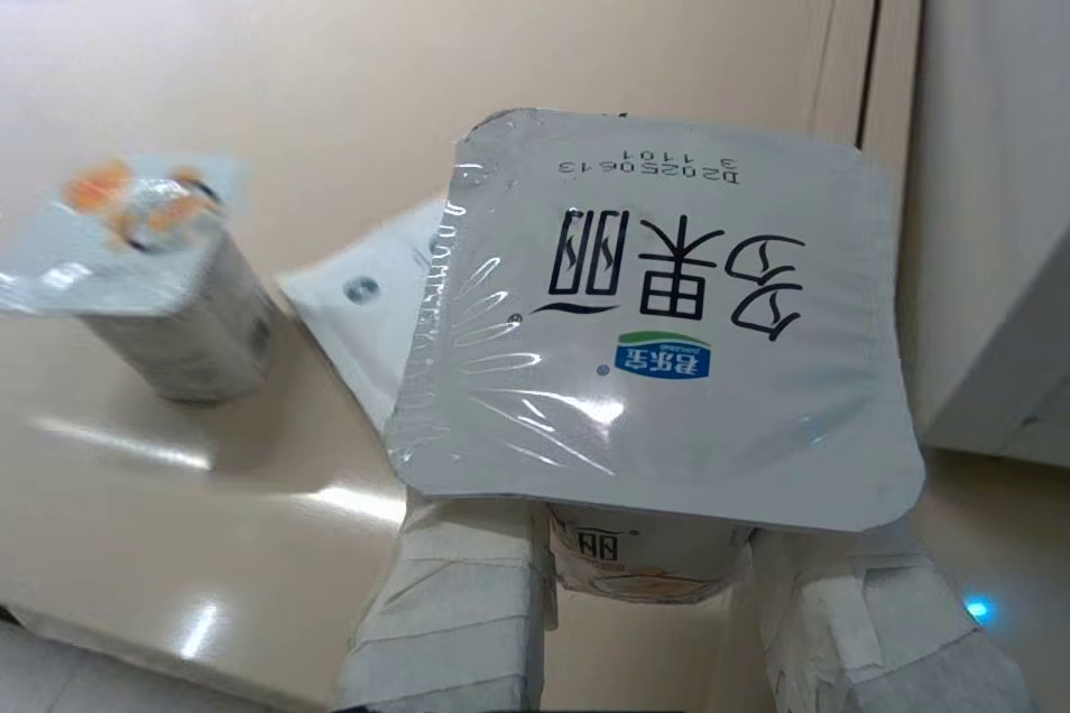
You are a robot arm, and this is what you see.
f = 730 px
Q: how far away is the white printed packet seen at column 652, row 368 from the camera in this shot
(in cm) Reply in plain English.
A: Looking through the camera, the white printed packet seen at column 652, row 368 is about 9.0cm away.
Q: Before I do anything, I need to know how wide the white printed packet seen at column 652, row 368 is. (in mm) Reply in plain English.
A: A gripper closing on the white printed packet seen at column 652, row 368 needs an opening of about 63mm.
